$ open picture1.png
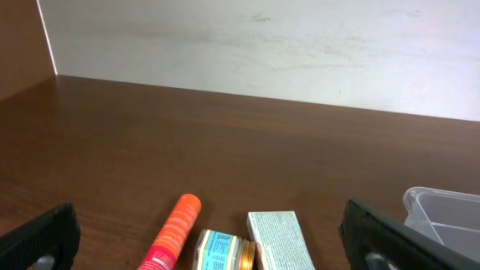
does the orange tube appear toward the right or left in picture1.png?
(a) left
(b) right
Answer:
(a) left
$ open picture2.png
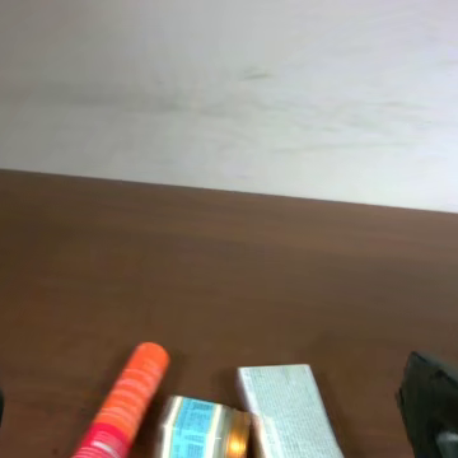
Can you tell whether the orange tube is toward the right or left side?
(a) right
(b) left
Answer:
(b) left
